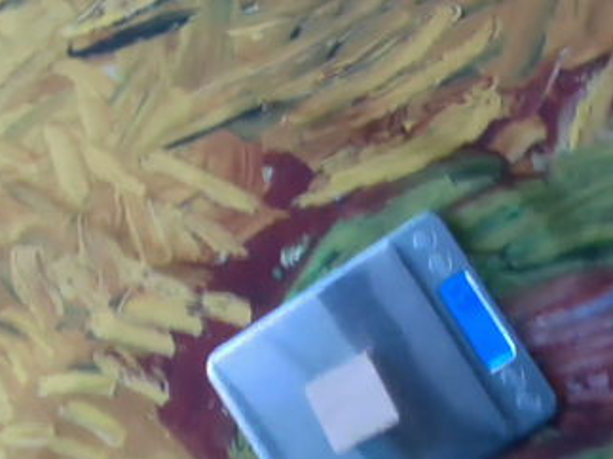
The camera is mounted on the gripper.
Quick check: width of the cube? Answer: 3.1 cm
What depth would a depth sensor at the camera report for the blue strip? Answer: 38.1 cm
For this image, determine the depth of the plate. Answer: 37.9 cm
